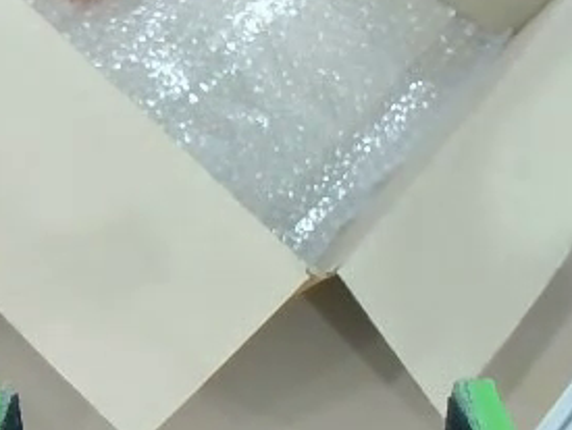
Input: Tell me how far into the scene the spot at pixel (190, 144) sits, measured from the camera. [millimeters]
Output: 458
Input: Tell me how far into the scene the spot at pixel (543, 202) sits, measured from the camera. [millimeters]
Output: 434
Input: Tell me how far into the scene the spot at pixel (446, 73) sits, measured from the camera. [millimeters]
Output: 507
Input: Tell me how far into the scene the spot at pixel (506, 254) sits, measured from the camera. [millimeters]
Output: 420
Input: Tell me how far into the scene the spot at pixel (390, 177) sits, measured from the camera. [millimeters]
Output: 449
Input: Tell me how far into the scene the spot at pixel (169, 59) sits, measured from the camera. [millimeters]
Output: 468
